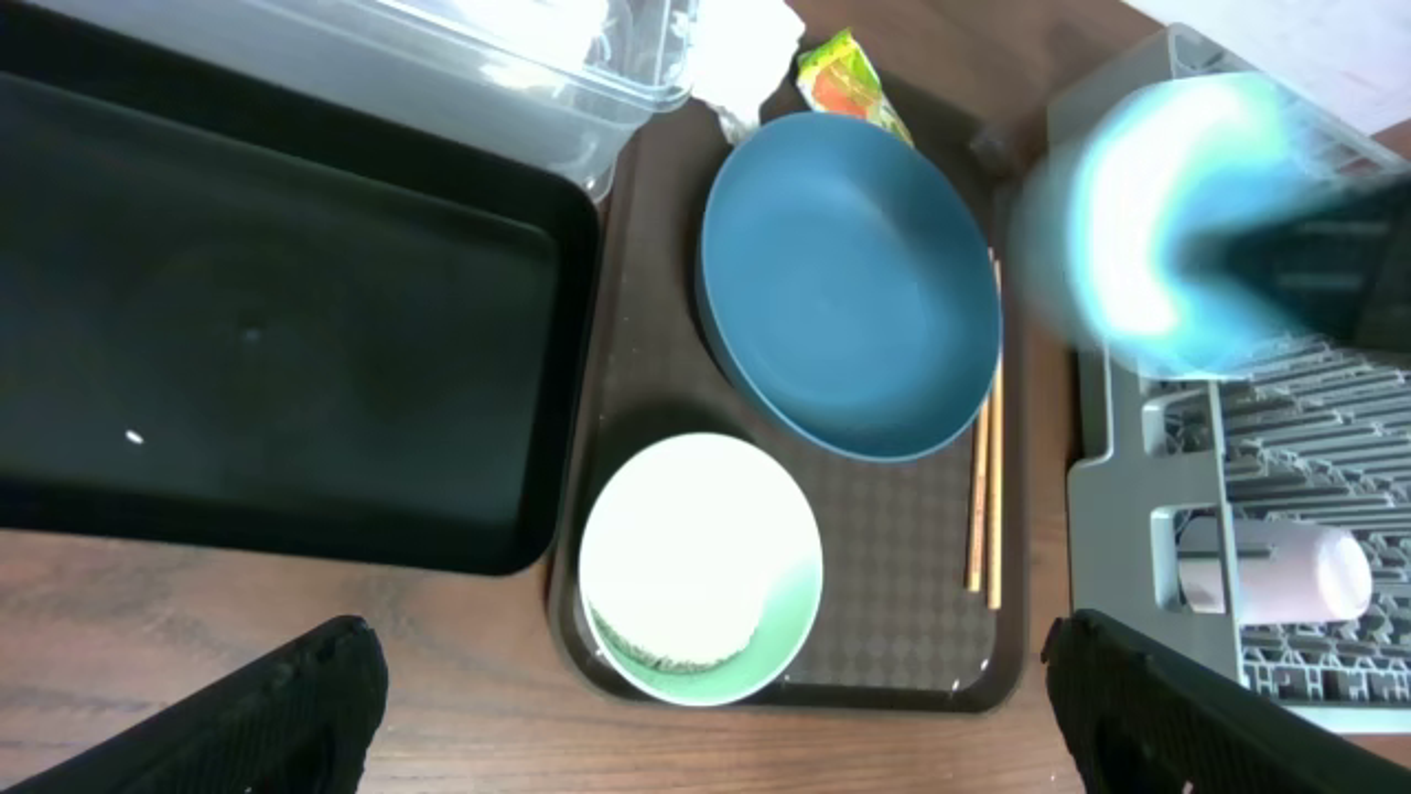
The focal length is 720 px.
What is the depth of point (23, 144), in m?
0.281
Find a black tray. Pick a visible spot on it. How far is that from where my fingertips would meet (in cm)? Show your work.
Where the fingertips would meet: pixel (705, 650), depth ≈ 9.5 cm
Black tray: pixel (300, 279), depth ≈ 31.5 cm
Forward = object depth - fingertip depth = 31.5 - 9.5 = 22.0 cm
Right of the fingertips ≈ -18.1 cm
Down from the fingertips ≈ -8.6 cm
Straight-line distance = √(forward² + right² + down²) = √(22.0² + (-18.1)² + (-8.6)²) = 29.8 cm
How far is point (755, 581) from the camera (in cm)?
36.1
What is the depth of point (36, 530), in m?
0.252
